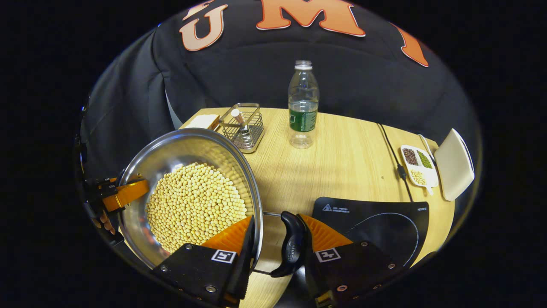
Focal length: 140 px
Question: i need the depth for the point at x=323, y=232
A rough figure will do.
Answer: 4 inches

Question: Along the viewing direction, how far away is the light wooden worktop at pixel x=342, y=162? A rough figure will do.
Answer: 12 inches

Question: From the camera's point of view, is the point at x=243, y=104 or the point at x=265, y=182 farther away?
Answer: the point at x=243, y=104

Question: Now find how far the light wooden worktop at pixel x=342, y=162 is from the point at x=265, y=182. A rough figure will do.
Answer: 7 inches

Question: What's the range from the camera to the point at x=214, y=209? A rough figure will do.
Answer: 7 inches

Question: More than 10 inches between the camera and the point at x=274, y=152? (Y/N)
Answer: Y

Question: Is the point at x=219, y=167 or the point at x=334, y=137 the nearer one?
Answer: the point at x=219, y=167

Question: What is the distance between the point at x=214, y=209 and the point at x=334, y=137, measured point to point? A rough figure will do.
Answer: 14 inches

